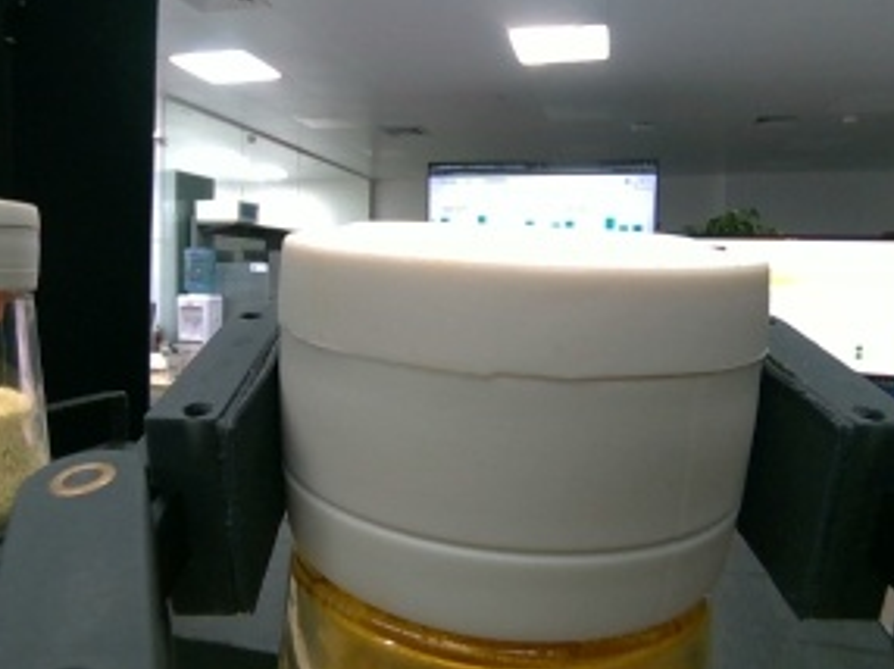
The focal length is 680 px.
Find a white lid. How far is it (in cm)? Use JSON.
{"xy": [523, 426], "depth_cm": 6.1}
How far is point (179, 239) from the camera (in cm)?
504.4
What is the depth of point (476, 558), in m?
0.06
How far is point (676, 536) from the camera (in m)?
0.07
